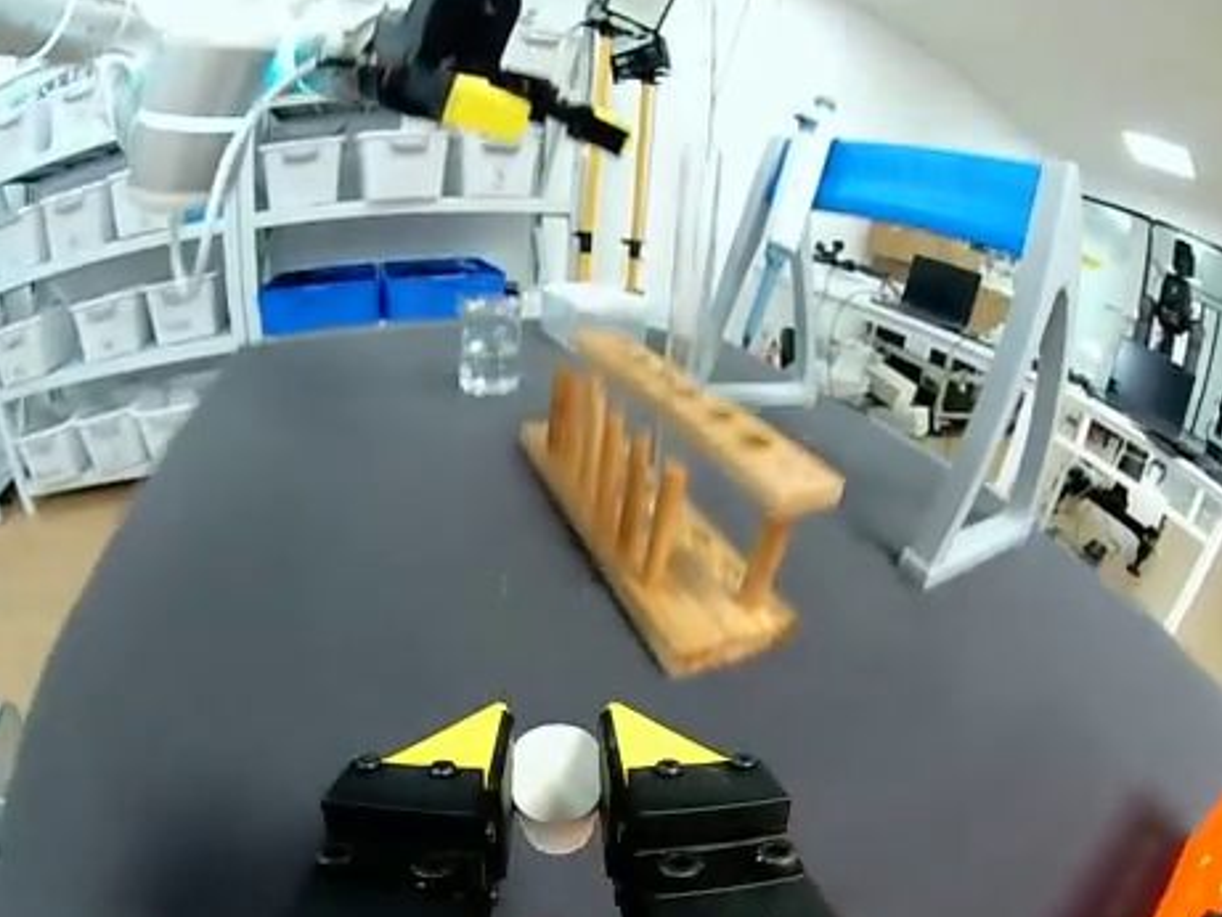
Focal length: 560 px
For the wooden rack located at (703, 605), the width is 107 millimeters.
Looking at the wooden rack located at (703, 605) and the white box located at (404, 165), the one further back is the white box.
